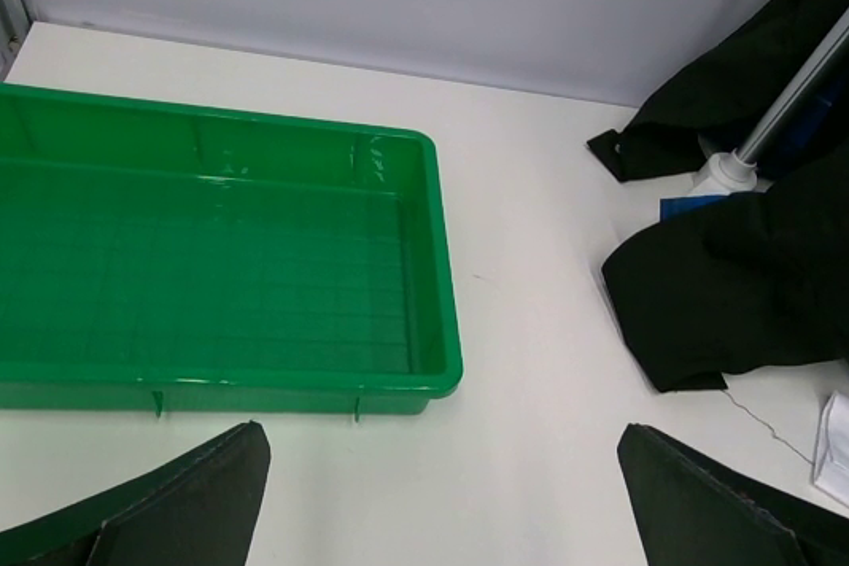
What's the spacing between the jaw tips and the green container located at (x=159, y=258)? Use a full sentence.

Distance from the claw tips to the green container is estimated at 39.5 centimeters.

